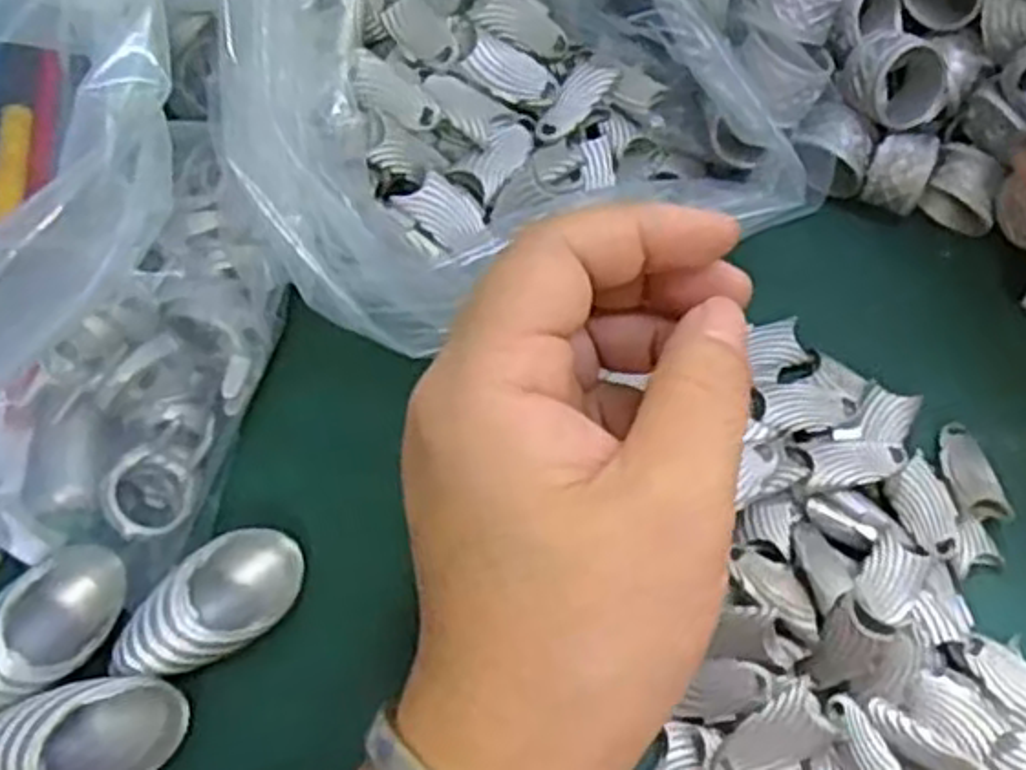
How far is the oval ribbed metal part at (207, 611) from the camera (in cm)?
25.9
